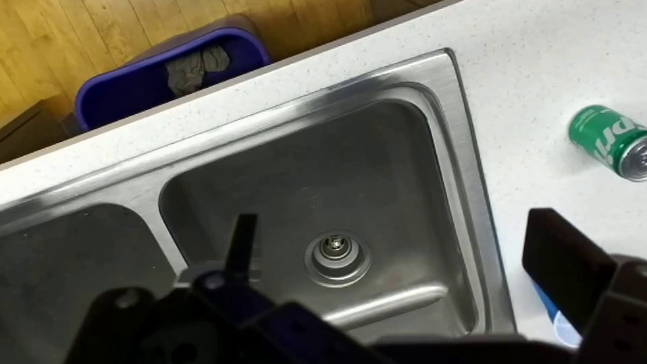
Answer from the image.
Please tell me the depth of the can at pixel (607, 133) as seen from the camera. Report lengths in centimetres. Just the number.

56.6

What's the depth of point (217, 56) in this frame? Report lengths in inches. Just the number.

48.7

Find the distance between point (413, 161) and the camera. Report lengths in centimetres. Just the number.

71.0

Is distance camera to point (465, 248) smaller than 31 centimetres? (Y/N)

N

